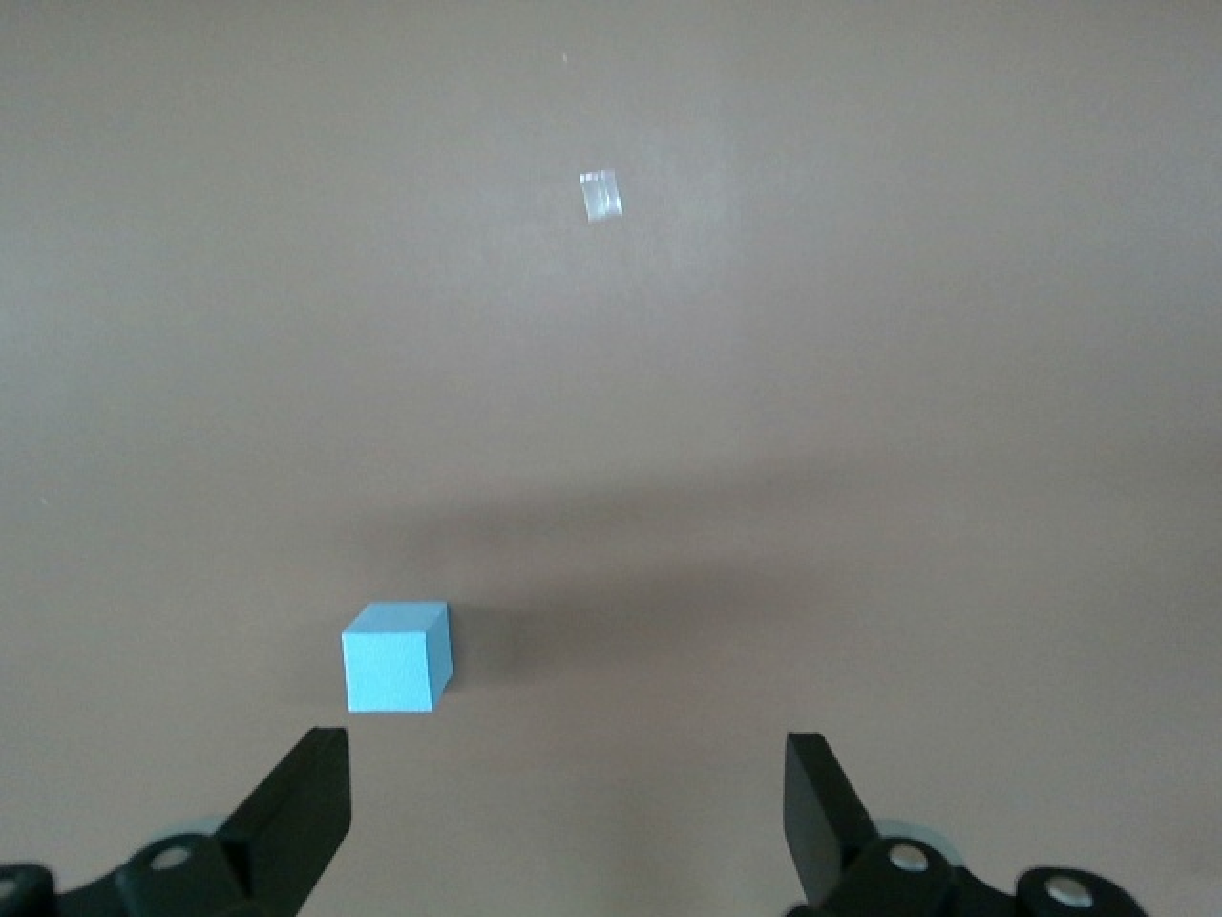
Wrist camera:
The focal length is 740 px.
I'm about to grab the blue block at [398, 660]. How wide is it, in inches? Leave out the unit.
3.1
